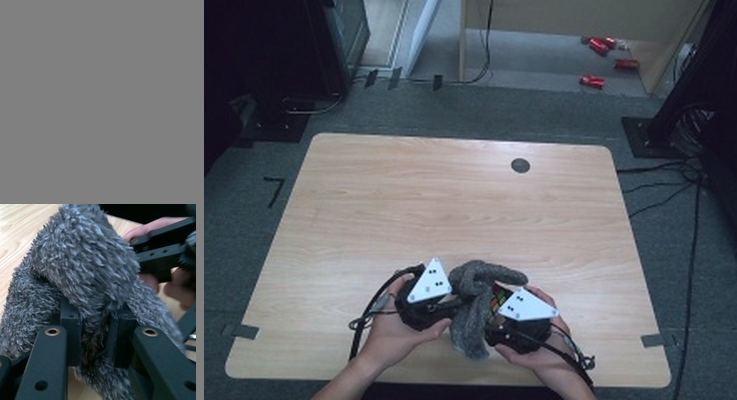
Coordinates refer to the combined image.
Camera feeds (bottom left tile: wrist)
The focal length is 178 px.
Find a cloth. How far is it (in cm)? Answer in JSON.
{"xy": [83, 277], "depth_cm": 8.6}
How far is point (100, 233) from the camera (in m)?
0.09
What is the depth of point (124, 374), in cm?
9.1
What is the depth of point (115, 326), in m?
0.08
